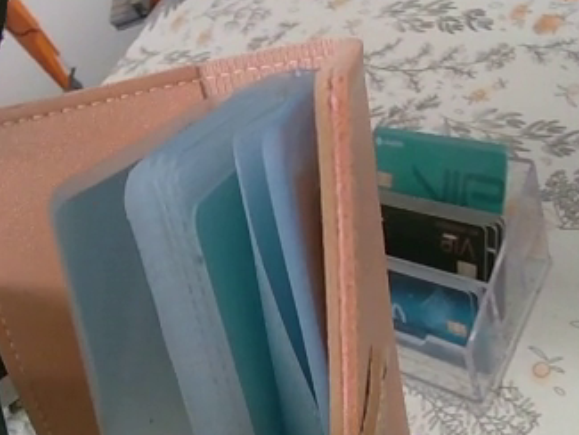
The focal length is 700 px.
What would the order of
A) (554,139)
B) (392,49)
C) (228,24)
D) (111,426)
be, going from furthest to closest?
(228,24)
(392,49)
(554,139)
(111,426)

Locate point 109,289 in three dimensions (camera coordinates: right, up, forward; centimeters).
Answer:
(-2.8, -1.1, 11.1)

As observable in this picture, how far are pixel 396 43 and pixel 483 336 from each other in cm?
28.2

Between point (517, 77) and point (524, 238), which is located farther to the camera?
point (517, 77)

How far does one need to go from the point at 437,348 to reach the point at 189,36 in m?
0.464

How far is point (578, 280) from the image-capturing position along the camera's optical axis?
1.190 feet

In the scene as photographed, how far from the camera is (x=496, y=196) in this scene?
1.151 feet

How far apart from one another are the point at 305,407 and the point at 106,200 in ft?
0.142

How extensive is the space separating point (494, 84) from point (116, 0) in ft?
1.703

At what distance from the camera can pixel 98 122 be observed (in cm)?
13.3

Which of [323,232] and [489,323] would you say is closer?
[323,232]

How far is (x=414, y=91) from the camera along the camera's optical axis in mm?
503

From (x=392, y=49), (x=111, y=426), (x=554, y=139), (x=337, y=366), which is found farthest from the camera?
(x=392, y=49)

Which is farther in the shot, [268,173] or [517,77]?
[517,77]

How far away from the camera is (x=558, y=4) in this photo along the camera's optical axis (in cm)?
47.5

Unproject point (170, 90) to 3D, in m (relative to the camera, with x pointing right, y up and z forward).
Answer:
(-0.022, 0.024, 0.134)

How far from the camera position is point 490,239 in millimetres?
339

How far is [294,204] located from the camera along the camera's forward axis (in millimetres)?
85

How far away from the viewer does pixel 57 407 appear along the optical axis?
14.9 cm

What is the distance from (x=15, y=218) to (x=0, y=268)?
0.011m

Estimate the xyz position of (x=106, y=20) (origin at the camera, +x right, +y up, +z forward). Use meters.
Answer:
(-0.208, 0.225, 0.825)

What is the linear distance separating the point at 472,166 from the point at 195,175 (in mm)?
291

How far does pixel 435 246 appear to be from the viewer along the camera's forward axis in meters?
0.362
